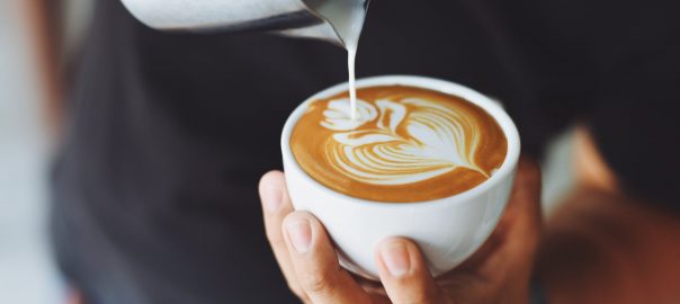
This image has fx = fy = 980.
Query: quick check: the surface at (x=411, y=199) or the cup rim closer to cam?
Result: the surface at (x=411, y=199)
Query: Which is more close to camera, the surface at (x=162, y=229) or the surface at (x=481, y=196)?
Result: the surface at (x=481, y=196)
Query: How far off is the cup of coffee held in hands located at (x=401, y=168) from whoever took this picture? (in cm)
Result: around 44.7cm
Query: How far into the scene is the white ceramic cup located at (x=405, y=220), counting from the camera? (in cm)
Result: around 41.7cm
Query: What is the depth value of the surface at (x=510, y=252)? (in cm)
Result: around 50.9cm
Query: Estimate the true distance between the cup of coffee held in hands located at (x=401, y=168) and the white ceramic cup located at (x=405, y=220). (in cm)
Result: around 3.7cm
